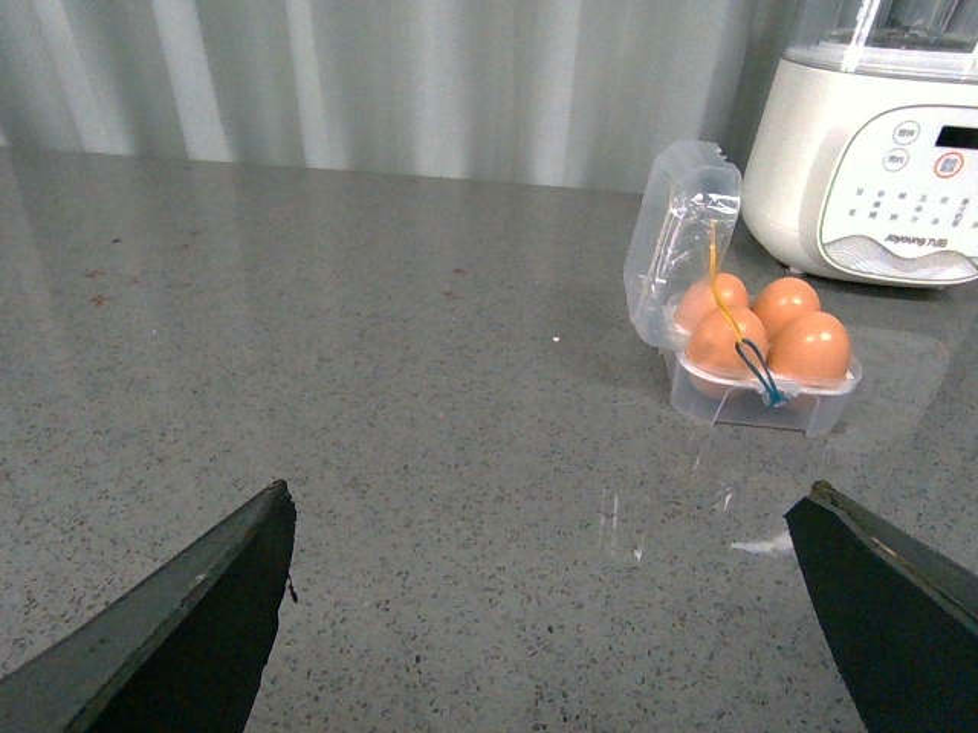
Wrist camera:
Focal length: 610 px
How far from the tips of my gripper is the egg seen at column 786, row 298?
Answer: roughly 0.315 metres
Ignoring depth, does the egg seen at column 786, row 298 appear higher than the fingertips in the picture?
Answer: yes
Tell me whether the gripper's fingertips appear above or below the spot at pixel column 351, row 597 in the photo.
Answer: above
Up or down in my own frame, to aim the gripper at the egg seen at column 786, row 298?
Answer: down
